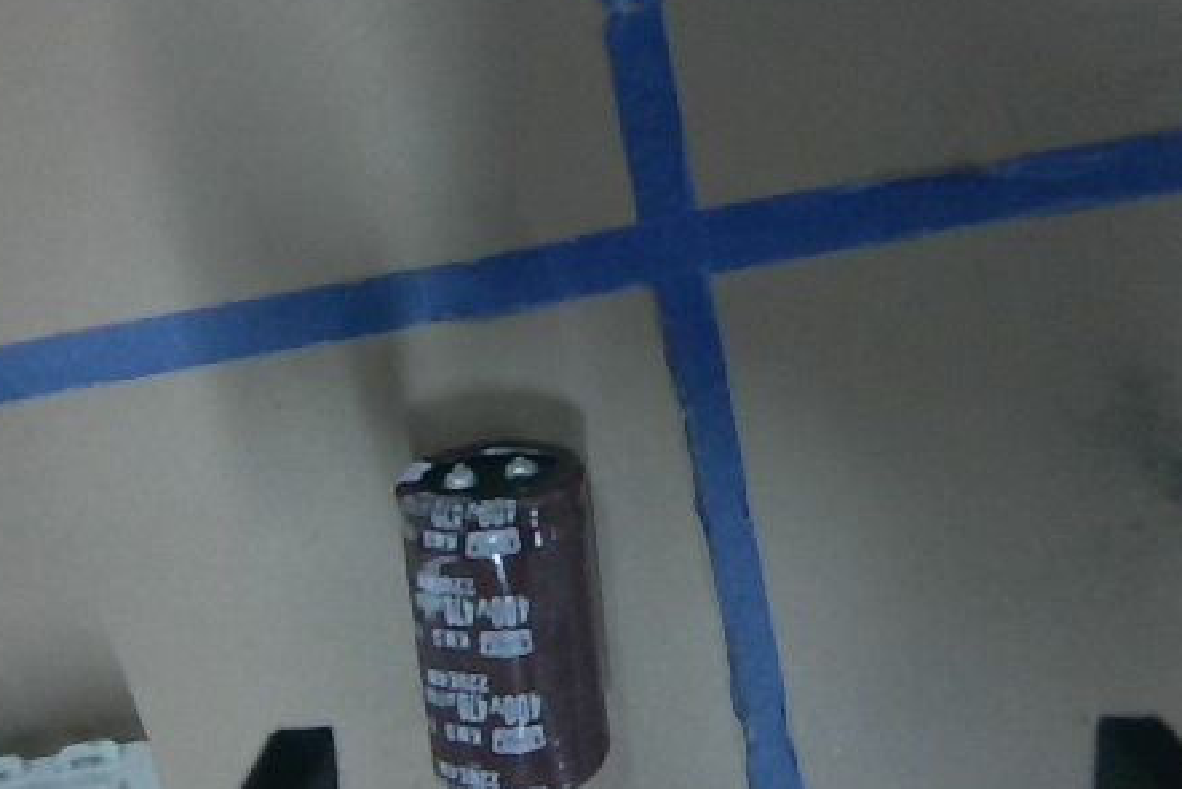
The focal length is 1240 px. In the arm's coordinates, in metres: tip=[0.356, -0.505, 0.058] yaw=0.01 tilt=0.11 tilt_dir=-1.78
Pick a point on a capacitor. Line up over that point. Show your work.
Capacitor: at (504, 619)
Spot straight below the gripper: (688, 569)
Gap right in the picture ~ -0.029 m
Gap up in the picture ~ 0.004 m
Picture right, in the arm's axes = (cos(yaw), sin(yaw)) = (cos(0.01), sin(0.01)) = (1.000, 0.010)
Picture up, in the arm's axes = (-sin(yaw), cos(yaw)) = (-0.010, 1.000)
Move = gap right * picture right + gap up * picture up = -0.029 * (1.000, 0.010) + 0.004 * (-0.010, 1.000) = (-0.029, 0.004) m
Goal = tip + move = (0.356, -0.505) + (-0.029, 0.004) = (0.327, -0.501) m
Length of the move = sqrt((-0.029)**2 + 0.004**2) = 0.029 m
Lined up before the move (within 0.02 m)? 0.029 >= 0.02, so no
